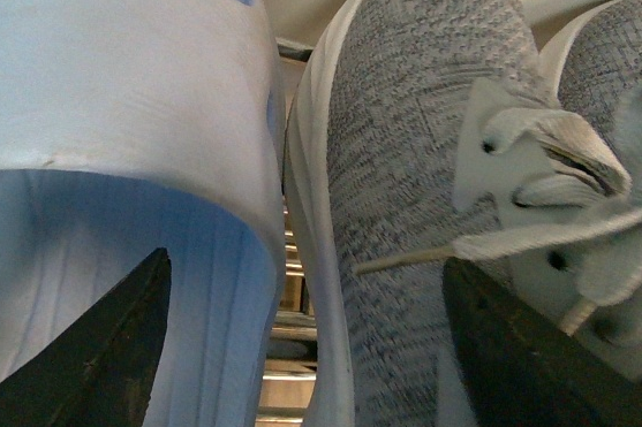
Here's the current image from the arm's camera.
Prompt: Which horizontal and vertical shift centers the end effector on the slipper at pixel <102, 111>?
[A] right: 0.042 meters, up: 0.033 meters
[B] right: 0.042 meters, down: 0.033 meters
[C] left: 0.042 meters, down: 0.033 meters
[D] left: 0.042 meters, up: 0.033 meters
Response: D

Prompt: Is the sneaker at pixel <413, 167> still farther away than 0.05 meters along the line the tool tip is pointing?
[A] Yes
[B] No
Response: B

Prompt: Along the gripper's forward direction, how far do the fingertips have left to the slipper at pixel <102, 111>?
Response: 0.007 meters.

Prompt: How far across, left or right, is the sneaker at pixel <413, 167> from the jaws?
[A] right: 0.028 meters
[B] left: 0.028 meters
Response: A

Prompt: vertical offset, wrist-cam image, gripper line to the sneaker at pixel <413, 167>
Response: Up: 0.009 meters.

